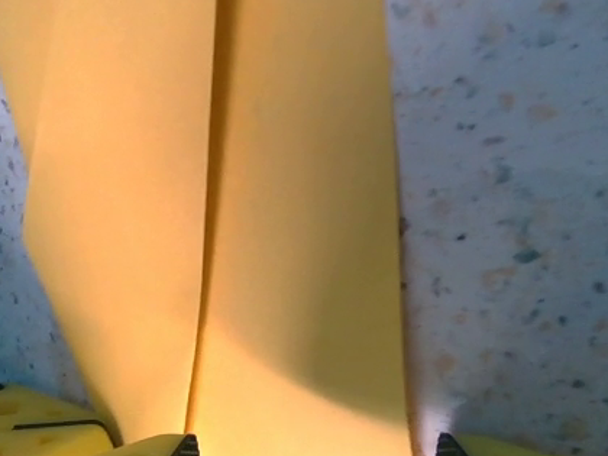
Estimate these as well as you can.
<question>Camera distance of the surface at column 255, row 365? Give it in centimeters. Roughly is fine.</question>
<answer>The depth of the surface at column 255, row 365 is 11 cm.</answer>
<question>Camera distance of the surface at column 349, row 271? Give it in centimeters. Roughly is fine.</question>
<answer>The depth of the surface at column 349, row 271 is 9 cm.</answer>
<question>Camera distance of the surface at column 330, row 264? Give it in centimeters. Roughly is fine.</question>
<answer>The depth of the surface at column 330, row 264 is 10 cm.</answer>
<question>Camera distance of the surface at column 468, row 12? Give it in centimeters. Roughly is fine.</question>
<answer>The depth of the surface at column 468, row 12 is 7 cm.</answer>
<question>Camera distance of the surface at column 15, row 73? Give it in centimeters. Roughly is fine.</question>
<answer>The depth of the surface at column 15, row 73 is 13 cm.</answer>
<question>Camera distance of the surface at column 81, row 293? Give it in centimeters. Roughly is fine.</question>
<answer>The depth of the surface at column 81, row 293 is 14 cm.</answer>
